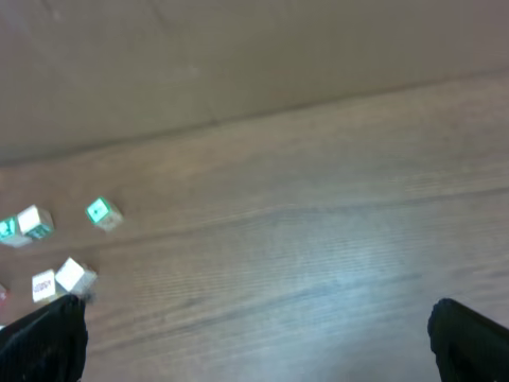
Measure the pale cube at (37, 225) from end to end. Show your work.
Physical size ≈ 4.5 cm
Endpoints: (28, 208), (43, 237)
Size in pixels = √((43 − 28)² + (237 − 208)²) = 33 px
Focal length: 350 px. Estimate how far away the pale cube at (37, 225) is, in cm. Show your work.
Distance from the camera = focal length × physical size ÷ size in pixels = 350 × 4.5 ÷ 33 = 47.7 cm
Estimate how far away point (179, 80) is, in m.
0.437
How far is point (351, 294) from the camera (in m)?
0.388
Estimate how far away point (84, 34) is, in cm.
36.7
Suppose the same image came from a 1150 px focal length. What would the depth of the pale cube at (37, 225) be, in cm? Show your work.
Distance from the camera = focal length × physical size ÷ size in pixels = 1150 × 4.5 ÷ 33 = 156.8 cm
